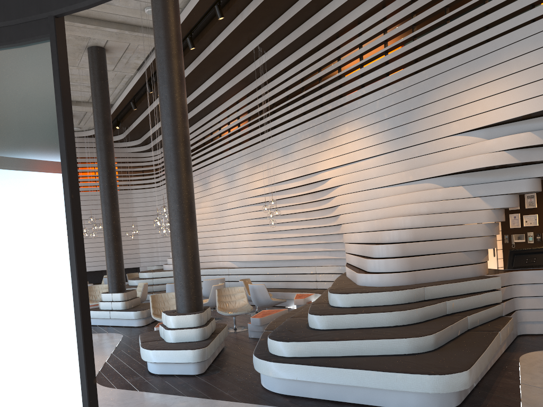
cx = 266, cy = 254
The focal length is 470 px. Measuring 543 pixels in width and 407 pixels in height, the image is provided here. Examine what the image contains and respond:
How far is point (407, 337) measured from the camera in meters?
4.63

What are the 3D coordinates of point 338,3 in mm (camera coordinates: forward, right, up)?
(7808, 1211, 4179)

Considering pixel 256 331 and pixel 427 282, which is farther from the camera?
pixel 256 331

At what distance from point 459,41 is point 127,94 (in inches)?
370

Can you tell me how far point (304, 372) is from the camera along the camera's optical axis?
181 inches

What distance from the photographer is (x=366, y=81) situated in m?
7.91

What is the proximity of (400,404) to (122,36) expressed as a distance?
899 cm

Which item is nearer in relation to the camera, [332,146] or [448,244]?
[448,244]

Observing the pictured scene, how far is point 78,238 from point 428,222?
560 cm

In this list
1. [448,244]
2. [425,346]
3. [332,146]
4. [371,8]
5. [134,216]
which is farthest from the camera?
[134,216]

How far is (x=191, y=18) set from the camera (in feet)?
29.4

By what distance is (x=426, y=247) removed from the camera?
6.17 metres

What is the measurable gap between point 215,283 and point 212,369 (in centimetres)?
527

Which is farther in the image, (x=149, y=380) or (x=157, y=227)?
(x=157, y=227)

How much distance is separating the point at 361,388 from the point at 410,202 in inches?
141

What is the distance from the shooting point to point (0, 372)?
5.72 ft

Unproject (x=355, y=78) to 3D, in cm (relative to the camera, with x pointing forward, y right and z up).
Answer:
(824, 157, 309)

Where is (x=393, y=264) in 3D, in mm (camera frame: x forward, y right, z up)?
(5976, 1625, -136)

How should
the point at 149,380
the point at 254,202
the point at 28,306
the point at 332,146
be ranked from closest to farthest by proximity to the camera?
the point at 28,306, the point at 149,380, the point at 332,146, the point at 254,202

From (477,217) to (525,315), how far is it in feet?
5.20

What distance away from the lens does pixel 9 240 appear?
5.64 ft

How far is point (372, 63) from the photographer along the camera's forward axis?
7.75 meters

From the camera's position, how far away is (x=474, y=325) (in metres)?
5.61
